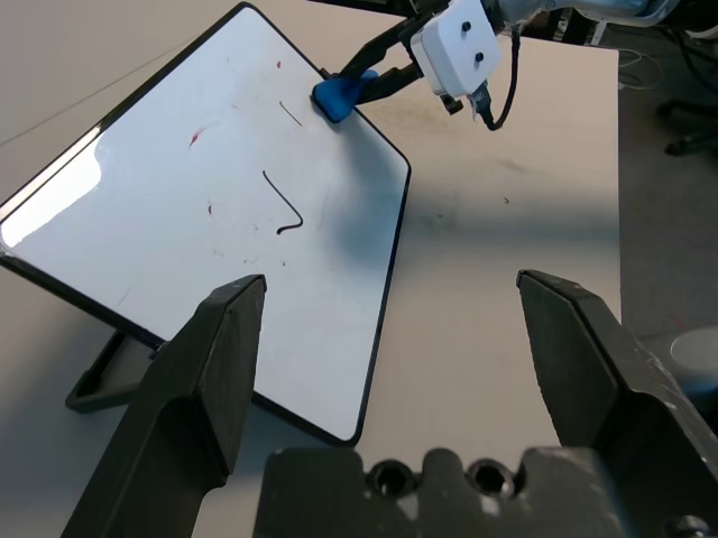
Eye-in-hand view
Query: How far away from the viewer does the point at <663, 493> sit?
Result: 6.9 cm
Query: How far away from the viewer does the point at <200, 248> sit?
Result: 24.1 cm
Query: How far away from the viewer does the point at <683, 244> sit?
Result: 142.5 cm
